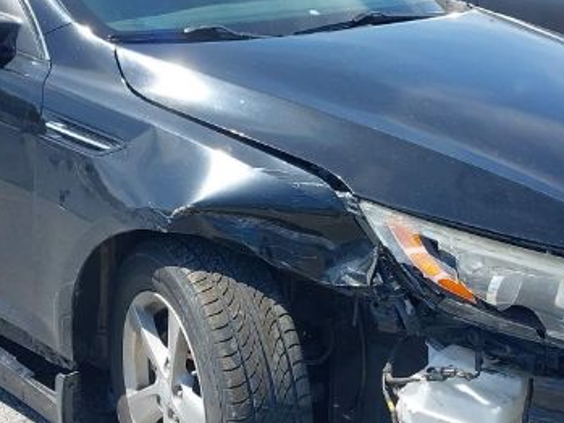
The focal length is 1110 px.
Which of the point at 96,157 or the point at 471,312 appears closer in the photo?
the point at 471,312

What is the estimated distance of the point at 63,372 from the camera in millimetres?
3118

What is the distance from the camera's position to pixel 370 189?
2.41 meters

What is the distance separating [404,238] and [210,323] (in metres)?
0.48

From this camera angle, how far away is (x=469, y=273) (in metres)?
2.30

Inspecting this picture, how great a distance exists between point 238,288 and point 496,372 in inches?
23.9

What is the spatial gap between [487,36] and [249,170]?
1242 mm

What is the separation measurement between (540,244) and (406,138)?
1.32 feet

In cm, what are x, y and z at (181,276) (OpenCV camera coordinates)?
(-23, 15, 255)

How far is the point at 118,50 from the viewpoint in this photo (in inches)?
110

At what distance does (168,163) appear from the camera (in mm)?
2571

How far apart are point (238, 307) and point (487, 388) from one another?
576 mm

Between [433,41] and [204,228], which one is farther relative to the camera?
[433,41]

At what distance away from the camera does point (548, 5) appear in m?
6.79

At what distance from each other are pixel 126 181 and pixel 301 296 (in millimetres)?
493

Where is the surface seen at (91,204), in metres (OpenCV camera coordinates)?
(-0.47, -0.02, 2.71)

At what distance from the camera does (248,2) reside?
10.7 feet

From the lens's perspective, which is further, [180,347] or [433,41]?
[433,41]

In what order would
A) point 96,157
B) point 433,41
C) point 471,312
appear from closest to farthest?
point 471,312
point 96,157
point 433,41

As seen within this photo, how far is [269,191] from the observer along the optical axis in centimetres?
244

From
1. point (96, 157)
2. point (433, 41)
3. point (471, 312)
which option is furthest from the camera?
point (433, 41)

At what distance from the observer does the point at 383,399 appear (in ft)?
8.41

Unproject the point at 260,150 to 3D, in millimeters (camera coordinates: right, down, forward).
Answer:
(-48, -137, 2521)
